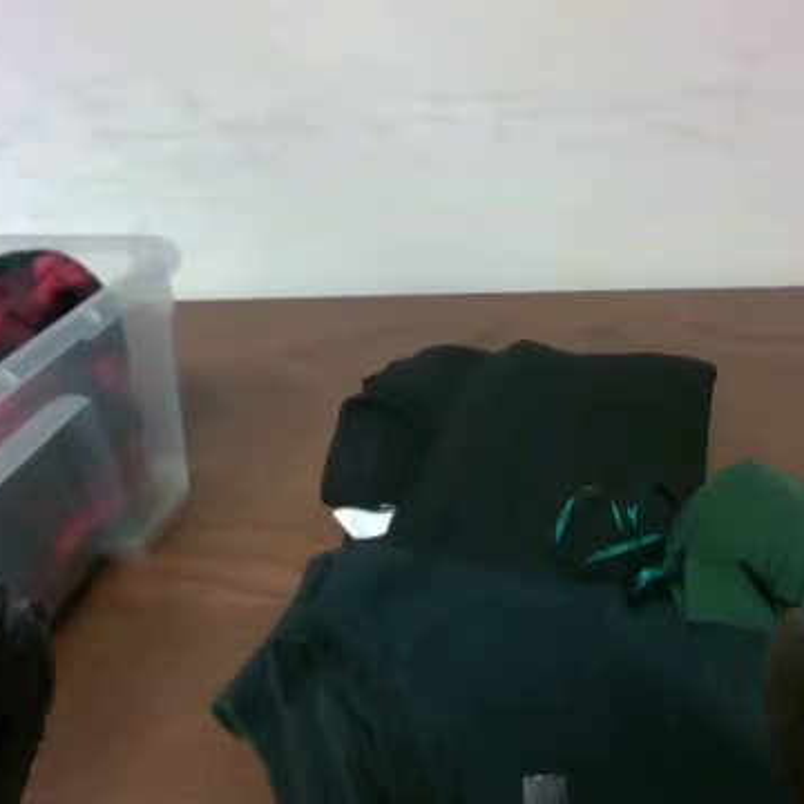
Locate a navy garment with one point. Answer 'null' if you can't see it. (548, 651)
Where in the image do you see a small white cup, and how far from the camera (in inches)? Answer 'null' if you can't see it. null
